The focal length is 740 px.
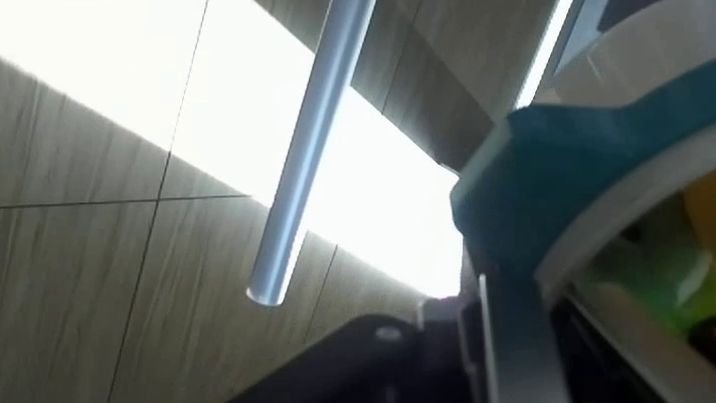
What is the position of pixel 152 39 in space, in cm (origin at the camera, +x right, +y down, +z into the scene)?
(-61.9, -49.0, 222.4)

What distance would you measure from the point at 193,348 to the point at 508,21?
2.328m

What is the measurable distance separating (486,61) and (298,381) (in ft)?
13.224

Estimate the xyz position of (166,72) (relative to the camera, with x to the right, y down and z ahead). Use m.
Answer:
(-0.601, -0.406, 2.319)

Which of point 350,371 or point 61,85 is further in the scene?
point 61,85

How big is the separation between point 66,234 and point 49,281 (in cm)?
20.0

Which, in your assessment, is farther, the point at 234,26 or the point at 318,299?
the point at 318,299

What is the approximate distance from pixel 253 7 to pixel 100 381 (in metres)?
1.655

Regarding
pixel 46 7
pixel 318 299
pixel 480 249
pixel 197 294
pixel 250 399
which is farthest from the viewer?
pixel 318 299

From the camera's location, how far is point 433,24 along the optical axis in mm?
3583

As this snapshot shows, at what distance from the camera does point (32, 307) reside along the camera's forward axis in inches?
101.26

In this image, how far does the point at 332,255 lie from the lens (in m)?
3.721

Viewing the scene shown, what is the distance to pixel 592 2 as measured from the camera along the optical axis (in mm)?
4066

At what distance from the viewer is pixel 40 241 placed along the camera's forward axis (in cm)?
243.5

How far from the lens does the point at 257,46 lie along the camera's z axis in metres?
2.499

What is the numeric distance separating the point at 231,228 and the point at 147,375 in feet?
2.486

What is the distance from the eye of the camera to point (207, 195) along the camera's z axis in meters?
2.792

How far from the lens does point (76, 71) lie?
212.7 cm

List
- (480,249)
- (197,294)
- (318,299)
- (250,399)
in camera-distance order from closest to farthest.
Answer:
(250,399) < (480,249) < (197,294) < (318,299)

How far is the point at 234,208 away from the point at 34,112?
1015 millimetres

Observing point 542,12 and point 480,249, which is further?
point 542,12

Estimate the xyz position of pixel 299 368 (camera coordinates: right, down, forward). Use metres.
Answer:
(-0.009, 0.024, 0.109)

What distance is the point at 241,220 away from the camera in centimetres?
306.3
